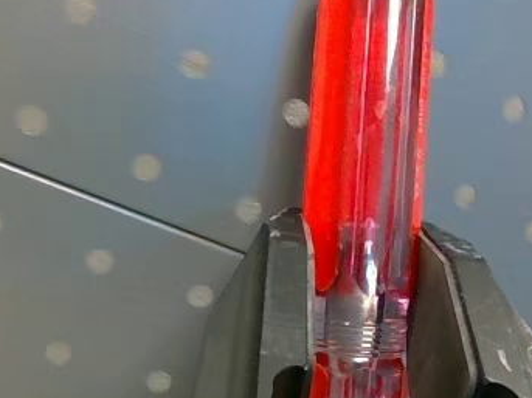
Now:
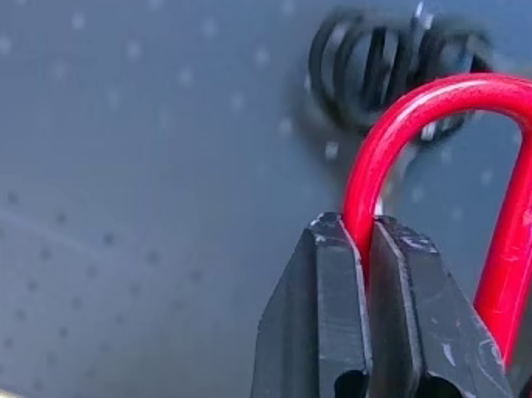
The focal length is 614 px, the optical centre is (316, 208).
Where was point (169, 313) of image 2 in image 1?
out of view
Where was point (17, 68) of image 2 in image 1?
out of view
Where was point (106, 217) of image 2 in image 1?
out of view
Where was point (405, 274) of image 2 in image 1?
on the gripper
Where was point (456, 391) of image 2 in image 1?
on the gripper
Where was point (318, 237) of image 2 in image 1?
on the gripper
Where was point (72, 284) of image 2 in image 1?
out of view
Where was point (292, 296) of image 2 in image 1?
on the gripper
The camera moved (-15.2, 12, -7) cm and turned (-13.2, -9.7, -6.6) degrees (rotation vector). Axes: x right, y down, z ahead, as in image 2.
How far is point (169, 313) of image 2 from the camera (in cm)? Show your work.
Match in image 1: out of view, so can't triangulate
Depth by eye ≈ 32.9 cm
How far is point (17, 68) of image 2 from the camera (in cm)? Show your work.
Match in image 1: out of view, so can't triangulate
Depth by eye ≈ 26.1 cm
